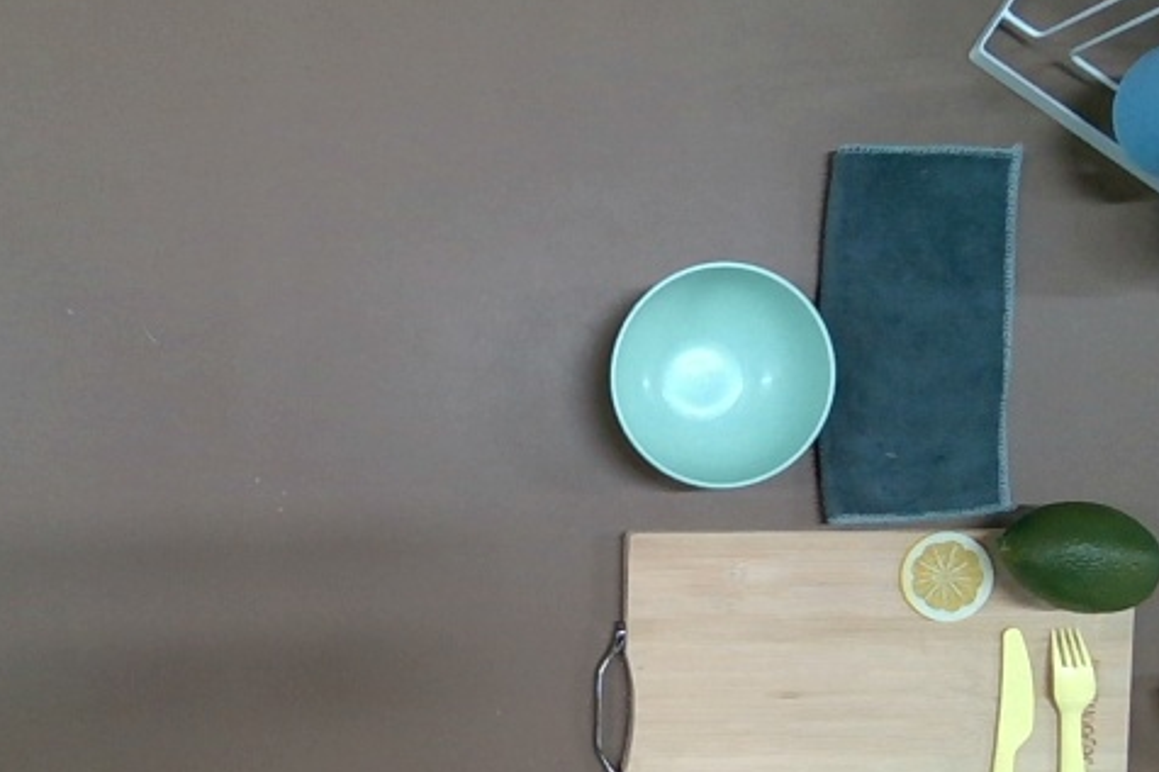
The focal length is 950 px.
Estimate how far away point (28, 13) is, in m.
0.601
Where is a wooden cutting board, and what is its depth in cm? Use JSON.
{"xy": [814, 712], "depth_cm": 60.9}
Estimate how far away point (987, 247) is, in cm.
59.8
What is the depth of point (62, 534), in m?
0.620
